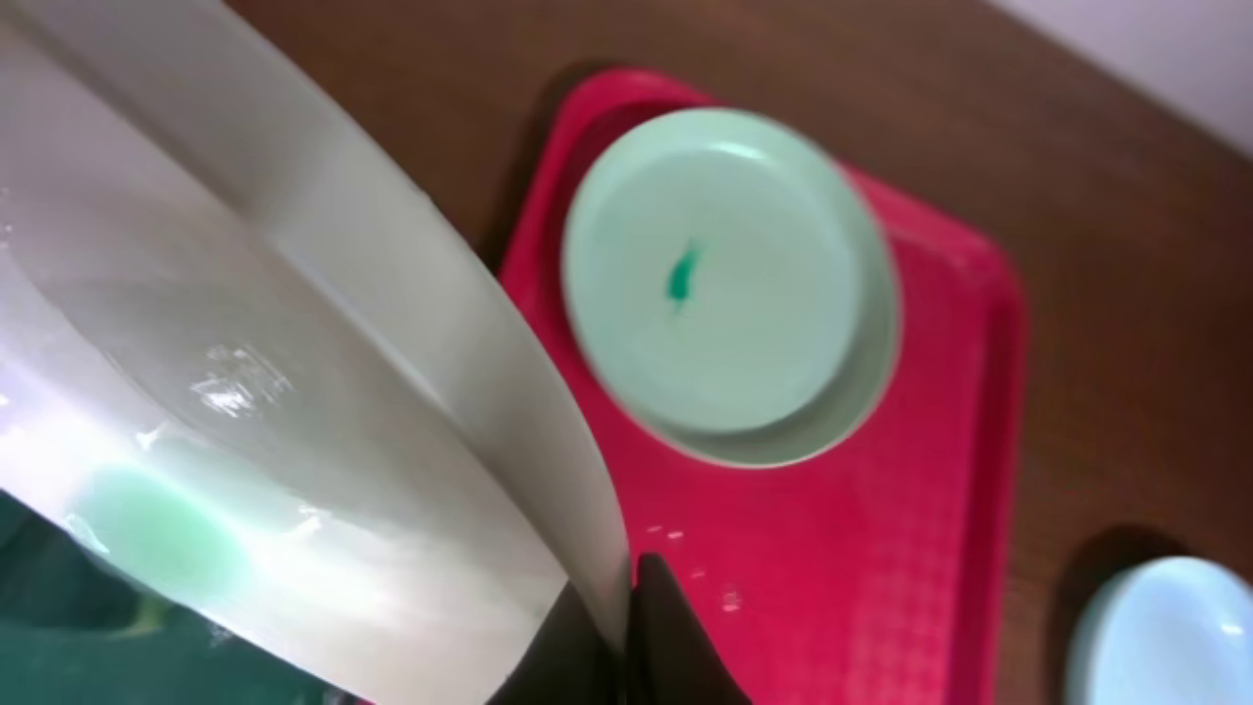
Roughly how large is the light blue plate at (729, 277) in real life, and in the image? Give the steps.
True size ≈ 18.9 cm
Edge pixels: (647, 123), (811, 452)
Size in pixels = √((811 - 647)² + (452 - 123)²) = 368 px
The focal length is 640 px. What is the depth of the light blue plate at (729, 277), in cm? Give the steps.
Distance from the camera = focal length × true size / size in pixels = 640 × 18.9 / 368 = 32.9 cm
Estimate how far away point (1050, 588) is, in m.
0.371
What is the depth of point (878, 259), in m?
0.364
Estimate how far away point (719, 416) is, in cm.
32.3
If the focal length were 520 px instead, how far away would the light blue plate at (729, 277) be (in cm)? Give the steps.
Distance from the camera = focal length × true size / size in pixels = 520 × 18.9 / 368 = 26.7 cm
